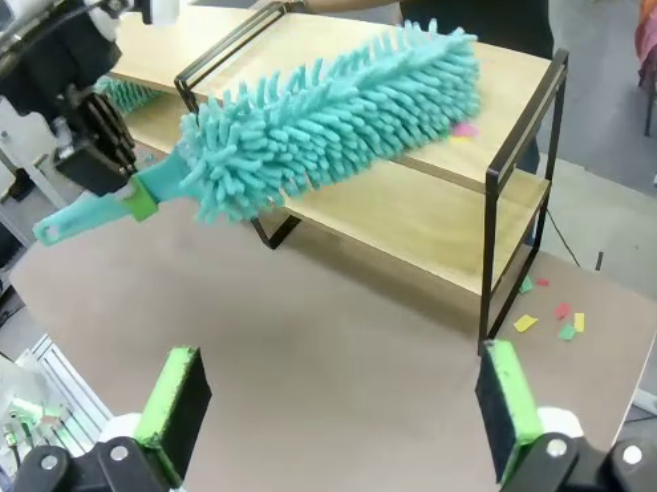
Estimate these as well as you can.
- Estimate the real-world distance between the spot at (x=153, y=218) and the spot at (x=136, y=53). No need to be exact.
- 365 mm
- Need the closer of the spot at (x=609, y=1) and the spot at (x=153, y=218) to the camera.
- the spot at (x=153, y=218)
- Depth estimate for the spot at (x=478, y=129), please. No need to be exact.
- 406 mm
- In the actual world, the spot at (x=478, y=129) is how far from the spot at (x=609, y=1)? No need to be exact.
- 3154 mm
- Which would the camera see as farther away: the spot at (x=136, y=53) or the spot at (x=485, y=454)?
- the spot at (x=136, y=53)
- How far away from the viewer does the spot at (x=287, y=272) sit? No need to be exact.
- 791 mm
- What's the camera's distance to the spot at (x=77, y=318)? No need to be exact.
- 841 mm
